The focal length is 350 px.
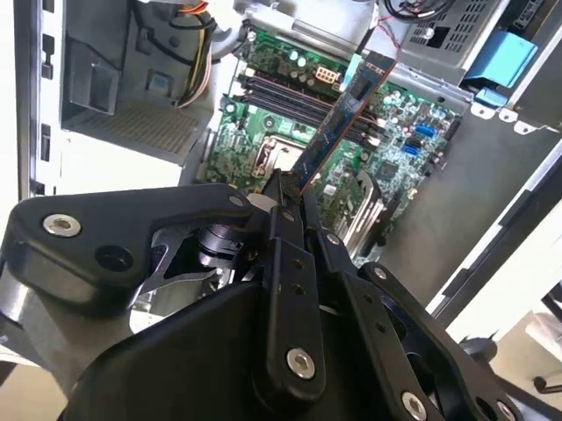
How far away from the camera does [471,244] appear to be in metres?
0.308

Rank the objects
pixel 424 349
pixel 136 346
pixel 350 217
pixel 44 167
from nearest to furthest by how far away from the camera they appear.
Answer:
pixel 136 346, pixel 424 349, pixel 44 167, pixel 350 217

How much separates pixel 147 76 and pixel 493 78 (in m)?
0.311

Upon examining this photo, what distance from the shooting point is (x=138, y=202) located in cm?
8.5

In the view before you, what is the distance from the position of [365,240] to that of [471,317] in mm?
264

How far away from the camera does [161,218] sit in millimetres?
84

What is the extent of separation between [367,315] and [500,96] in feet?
0.676

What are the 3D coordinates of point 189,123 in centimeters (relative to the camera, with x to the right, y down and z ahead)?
(-8.4, -8.1, 32.2)

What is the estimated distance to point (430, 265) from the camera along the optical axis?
0.359 meters

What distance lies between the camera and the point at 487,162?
0.320 m

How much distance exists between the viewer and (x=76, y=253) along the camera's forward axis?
64mm

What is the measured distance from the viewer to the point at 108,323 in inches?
2.55

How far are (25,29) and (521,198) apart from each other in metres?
0.334

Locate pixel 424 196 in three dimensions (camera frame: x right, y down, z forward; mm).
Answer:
(168, -16, 403)

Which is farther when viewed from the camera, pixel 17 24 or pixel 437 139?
pixel 437 139

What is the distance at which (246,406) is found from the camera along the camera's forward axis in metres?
0.059

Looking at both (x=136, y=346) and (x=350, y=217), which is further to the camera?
(x=350, y=217)

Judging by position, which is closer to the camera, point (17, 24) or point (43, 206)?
point (43, 206)

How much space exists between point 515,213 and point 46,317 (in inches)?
11.50

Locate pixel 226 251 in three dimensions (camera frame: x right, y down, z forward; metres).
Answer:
(-0.017, 0.013, 0.109)

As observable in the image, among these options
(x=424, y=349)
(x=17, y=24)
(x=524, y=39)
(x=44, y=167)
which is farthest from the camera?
(x=44, y=167)

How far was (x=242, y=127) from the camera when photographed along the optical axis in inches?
14.74

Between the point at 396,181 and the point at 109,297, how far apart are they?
39.0 centimetres
